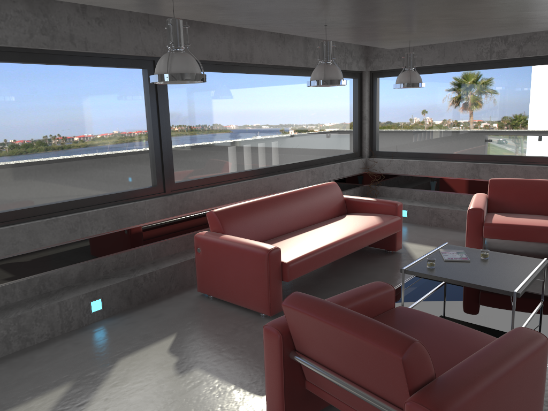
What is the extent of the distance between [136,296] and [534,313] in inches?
147

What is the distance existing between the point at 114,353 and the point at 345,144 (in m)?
5.48

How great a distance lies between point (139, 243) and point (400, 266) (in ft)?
9.79

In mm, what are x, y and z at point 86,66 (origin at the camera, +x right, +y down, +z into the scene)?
(-1800, -1342, 4568)

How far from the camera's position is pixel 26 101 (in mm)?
4188

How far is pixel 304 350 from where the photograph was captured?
104 inches

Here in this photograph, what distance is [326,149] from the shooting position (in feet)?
25.3

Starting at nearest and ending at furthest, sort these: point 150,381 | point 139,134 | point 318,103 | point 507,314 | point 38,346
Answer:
1. point 150,381
2. point 38,346
3. point 507,314
4. point 139,134
5. point 318,103

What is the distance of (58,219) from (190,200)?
154cm

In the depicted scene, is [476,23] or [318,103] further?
[318,103]

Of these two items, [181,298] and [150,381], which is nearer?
[150,381]

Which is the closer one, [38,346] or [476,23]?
[38,346]

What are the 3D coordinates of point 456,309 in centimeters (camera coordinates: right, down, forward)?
(169, 96, 441)

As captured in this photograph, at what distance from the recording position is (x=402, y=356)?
6.52 ft

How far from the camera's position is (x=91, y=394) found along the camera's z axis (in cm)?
325

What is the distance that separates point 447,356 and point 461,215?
487cm

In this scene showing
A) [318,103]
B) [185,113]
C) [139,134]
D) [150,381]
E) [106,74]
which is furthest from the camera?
[318,103]

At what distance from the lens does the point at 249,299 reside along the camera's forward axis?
4.40 metres

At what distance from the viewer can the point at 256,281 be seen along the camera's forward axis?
4297 millimetres

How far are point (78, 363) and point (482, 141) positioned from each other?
20.6ft

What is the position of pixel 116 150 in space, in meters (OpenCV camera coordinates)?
(-1.63, -0.57, 4.89)

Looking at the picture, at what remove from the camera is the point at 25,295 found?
421 centimetres

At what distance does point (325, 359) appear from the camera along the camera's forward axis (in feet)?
8.18
